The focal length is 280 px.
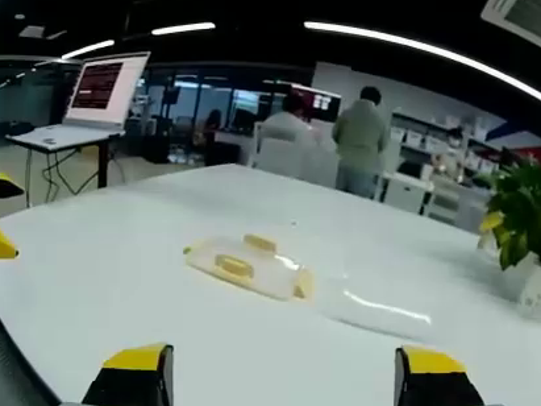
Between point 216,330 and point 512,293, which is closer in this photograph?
point 216,330

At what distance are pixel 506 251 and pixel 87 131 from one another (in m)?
1.108

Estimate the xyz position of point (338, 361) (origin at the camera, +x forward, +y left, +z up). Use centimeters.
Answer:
(26.1, -7.4, -17.1)

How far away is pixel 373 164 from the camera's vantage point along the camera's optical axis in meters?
2.550

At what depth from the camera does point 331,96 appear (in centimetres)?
330.7

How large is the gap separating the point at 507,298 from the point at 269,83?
538.4 cm

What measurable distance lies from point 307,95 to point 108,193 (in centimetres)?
309.4

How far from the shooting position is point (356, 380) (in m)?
0.235

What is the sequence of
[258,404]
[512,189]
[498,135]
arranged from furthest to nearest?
[498,135] → [512,189] → [258,404]

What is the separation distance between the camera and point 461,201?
2.338 metres

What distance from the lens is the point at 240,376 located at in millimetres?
224

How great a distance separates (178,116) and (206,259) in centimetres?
529.0

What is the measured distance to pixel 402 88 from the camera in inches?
190.24

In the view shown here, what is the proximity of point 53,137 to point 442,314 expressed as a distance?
3.088 feet

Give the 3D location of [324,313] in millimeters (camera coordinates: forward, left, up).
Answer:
(347, -72, -146)

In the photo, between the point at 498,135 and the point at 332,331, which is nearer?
the point at 332,331

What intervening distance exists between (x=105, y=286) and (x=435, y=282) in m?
0.585

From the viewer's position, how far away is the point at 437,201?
2.595 meters

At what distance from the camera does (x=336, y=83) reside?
5255mm

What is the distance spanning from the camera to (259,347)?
0.879ft

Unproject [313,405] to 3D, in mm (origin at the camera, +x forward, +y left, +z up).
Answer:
(201, -38, -181)

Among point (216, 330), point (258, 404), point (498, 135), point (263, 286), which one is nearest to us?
point (258, 404)

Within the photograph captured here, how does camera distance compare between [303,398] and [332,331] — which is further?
[332,331]
